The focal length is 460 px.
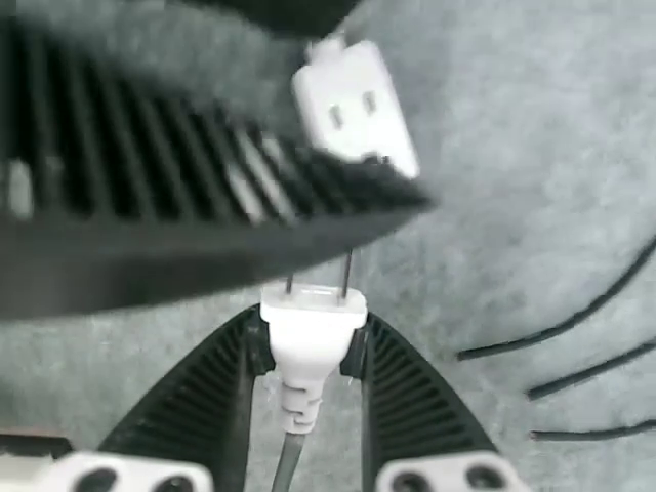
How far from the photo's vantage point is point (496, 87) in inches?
7.01

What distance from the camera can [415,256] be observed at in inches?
7.63

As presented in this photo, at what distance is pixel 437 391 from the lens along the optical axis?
95mm

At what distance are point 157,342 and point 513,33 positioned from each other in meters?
0.182

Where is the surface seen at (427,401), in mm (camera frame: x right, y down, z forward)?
(18, 31, 93)

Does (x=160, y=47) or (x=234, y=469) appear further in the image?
(x=160, y=47)

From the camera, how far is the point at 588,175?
0.645 ft

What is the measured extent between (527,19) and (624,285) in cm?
12.6

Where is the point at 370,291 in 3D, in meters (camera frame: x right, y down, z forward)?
(0.014, 0.019, 0.195)

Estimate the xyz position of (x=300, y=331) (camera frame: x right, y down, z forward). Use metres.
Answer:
(-0.009, 0.021, 0.111)

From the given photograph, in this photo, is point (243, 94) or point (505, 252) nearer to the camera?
point (243, 94)

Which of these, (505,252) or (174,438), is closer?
(174,438)

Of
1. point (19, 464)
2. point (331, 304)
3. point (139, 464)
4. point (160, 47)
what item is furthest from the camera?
point (19, 464)

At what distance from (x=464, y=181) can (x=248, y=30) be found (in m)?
0.099

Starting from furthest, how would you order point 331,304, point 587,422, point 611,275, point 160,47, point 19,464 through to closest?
1. point 587,422
2. point 611,275
3. point 19,464
4. point 160,47
5. point 331,304

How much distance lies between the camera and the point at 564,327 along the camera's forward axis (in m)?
0.214

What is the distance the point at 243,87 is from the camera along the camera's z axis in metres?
0.163

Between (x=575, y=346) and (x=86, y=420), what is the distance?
22.1cm

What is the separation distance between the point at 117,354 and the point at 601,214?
0.212 meters

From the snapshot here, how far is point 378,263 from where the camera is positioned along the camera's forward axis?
0.630 feet

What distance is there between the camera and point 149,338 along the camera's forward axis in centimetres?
18.5

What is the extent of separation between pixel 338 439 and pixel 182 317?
0.092m

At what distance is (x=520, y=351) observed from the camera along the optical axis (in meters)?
0.218
